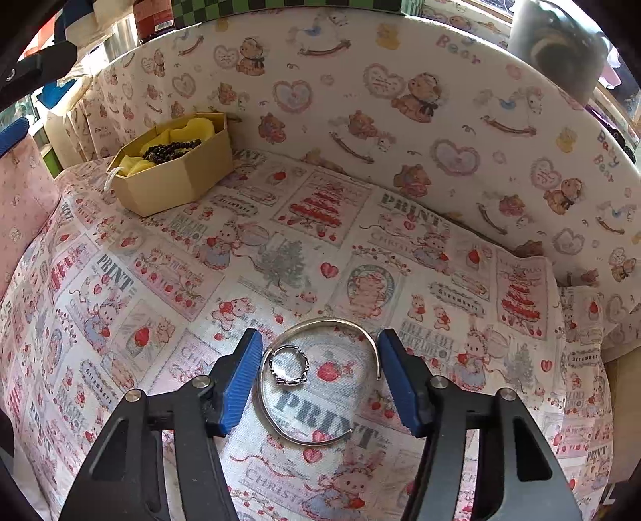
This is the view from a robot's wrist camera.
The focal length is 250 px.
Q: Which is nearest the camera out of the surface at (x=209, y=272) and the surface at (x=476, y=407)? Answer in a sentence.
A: The surface at (x=476, y=407) is nearer the lens.
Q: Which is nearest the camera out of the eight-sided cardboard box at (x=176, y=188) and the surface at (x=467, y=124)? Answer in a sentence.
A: The surface at (x=467, y=124) is nearer the lens.
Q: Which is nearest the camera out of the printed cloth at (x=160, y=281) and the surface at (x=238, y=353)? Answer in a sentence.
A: The surface at (x=238, y=353) is nearer the lens.
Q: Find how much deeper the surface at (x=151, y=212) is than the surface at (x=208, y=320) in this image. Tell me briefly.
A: About 1.3 inches.
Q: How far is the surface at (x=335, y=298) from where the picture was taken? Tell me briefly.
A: Approximately 5.5 inches.
